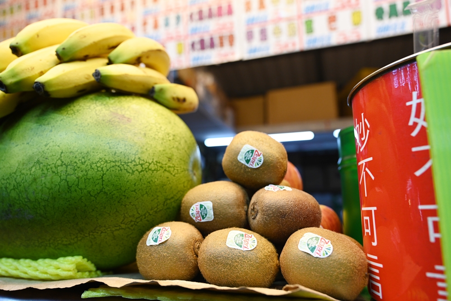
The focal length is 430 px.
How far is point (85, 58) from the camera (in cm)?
57.1
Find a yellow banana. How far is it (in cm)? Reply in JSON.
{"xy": [92, 41], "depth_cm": 55.5}
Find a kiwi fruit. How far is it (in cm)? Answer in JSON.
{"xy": [238, 260], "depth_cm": 41.5}
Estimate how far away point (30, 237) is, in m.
0.513
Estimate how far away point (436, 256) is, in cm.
35.5
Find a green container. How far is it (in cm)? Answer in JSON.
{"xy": [350, 184], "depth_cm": 54.6}
